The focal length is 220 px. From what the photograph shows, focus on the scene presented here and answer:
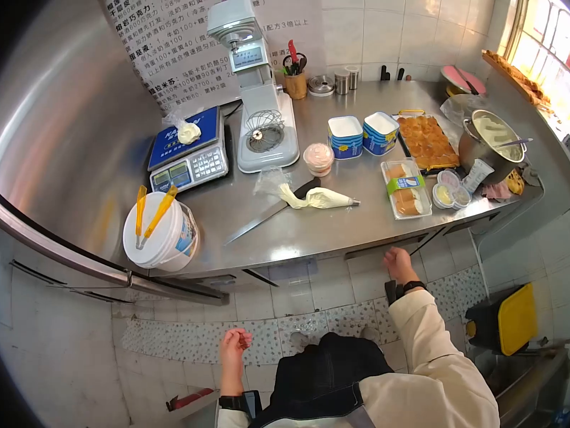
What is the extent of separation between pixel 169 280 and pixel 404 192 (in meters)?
0.875

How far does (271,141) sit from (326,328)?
1051 mm

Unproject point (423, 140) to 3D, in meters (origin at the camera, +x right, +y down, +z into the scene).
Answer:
(0.507, -0.277, 0.661)

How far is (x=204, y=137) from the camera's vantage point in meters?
0.726

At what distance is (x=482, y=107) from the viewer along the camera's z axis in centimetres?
56.3

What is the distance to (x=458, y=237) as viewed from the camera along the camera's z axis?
3.849 ft

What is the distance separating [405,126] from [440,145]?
0.502 ft

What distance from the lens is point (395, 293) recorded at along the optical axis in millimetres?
440

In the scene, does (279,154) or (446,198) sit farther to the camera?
(279,154)

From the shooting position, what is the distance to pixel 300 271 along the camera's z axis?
51.81 inches

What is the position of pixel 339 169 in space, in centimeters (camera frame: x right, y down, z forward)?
(20.2, -16.5, 78.6)

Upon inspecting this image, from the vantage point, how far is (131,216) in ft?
1.884

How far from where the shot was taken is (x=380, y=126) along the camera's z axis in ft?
2.025

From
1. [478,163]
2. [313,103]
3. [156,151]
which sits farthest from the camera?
[313,103]

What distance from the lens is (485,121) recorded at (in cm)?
47.2

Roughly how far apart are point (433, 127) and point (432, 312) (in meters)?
0.719

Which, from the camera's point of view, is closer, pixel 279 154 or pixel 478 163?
pixel 478 163

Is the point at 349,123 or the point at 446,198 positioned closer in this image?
the point at 446,198

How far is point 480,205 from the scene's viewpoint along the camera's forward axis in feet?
1.755

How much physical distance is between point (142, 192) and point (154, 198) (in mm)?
48

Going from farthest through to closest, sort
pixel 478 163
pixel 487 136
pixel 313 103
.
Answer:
pixel 313 103
pixel 487 136
pixel 478 163

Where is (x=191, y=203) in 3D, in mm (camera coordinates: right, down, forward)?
(-343, -38, 756)

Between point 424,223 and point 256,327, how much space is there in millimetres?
1113
